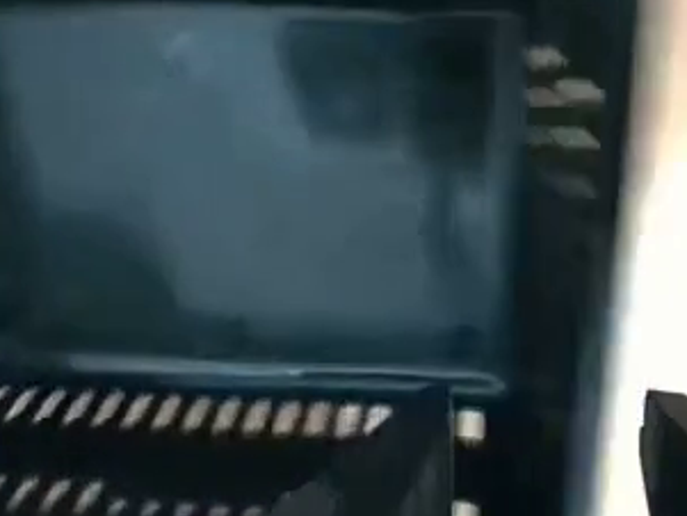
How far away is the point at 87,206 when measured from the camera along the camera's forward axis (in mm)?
179

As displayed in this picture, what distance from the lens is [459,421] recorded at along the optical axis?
0.176m

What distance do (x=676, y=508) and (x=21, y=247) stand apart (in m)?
0.157

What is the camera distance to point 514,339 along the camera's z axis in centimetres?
16.6

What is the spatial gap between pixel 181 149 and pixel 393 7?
0.055 metres

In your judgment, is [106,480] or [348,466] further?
[106,480]

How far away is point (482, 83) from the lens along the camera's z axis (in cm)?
14.6

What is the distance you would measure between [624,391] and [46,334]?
142 mm

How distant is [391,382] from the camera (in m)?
0.182

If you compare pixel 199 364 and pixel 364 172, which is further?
pixel 199 364

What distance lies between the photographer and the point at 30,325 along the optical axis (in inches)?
7.74

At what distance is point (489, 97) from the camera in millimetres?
147

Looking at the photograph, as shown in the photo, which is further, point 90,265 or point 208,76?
point 90,265

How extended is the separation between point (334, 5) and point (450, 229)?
5.1cm

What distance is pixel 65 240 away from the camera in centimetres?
18.4

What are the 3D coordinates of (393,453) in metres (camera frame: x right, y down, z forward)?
(0.006, 0.021, 0.080)

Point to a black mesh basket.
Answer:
(172, 213)

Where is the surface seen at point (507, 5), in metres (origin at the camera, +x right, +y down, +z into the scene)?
(0.030, -0.046, 0.134)
